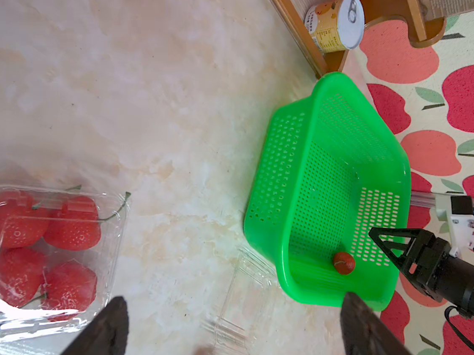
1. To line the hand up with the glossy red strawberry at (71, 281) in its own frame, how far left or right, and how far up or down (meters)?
0.119 m left / 0.090 m down
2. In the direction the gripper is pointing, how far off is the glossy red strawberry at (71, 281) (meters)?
0.084 m
